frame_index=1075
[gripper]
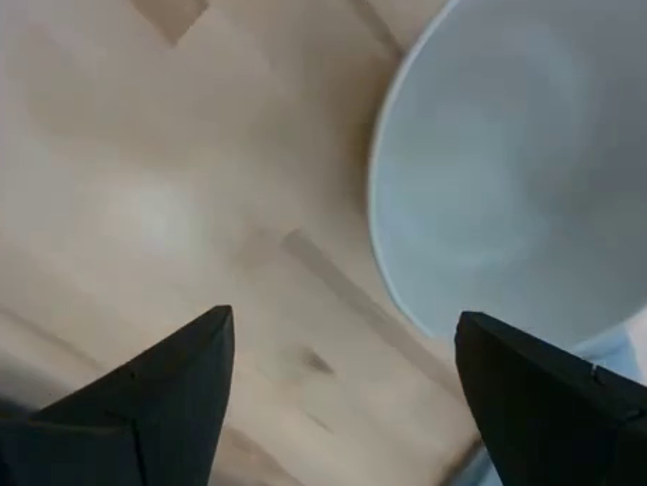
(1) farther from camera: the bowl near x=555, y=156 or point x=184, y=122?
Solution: The bowl near x=555, y=156
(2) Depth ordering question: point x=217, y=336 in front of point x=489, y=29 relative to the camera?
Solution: Yes
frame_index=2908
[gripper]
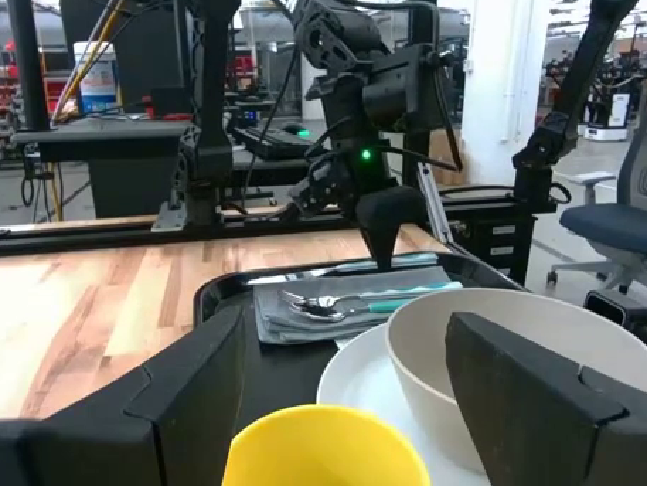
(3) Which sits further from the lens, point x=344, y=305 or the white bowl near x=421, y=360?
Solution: Point x=344, y=305
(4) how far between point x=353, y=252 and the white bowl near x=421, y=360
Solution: About 33.1 centimetres
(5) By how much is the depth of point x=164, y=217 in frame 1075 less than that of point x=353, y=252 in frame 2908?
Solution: 45.5 centimetres
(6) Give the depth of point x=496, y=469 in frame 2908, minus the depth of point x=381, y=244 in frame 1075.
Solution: -12.8 centimetres
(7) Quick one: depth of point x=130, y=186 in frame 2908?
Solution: About 256.4 centimetres
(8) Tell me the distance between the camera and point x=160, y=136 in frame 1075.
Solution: About 22.7 centimetres
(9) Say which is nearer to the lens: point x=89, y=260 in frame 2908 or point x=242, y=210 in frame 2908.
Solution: Point x=89, y=260 in frame 2908
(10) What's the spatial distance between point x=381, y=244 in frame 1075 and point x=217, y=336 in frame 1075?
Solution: About 13.5 centimetres
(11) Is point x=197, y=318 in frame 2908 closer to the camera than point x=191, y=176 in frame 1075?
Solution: No
